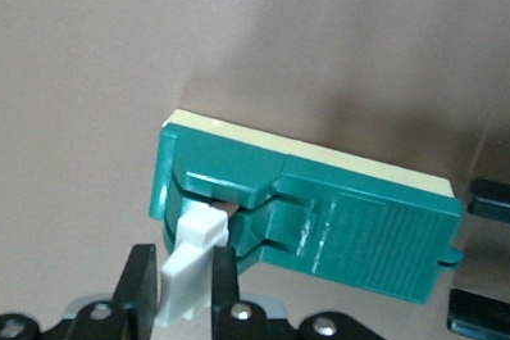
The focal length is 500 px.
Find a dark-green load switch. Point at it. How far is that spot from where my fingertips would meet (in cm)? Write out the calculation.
Where the fingertips would meet: at (182, 281), depth: about 16.4 cm
Dark-green load switch: at (323, 213), depth: about 18.2 cm
Ahead = object depth - fingertip depth = 18.2 - 16.4 = 1.8 cm
Right of the fingertips: about 5.1 cm
Down from the fingertips: about -1.8 cm
Total distance = sqrt(ahead^2 + right^2 + down^2) = sqrt(1.8^2 + 5.1^2 + (-1.8)^2) = 5.7 cm
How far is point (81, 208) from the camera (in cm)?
24.4
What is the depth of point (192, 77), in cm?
21.1
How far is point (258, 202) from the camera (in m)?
0.174
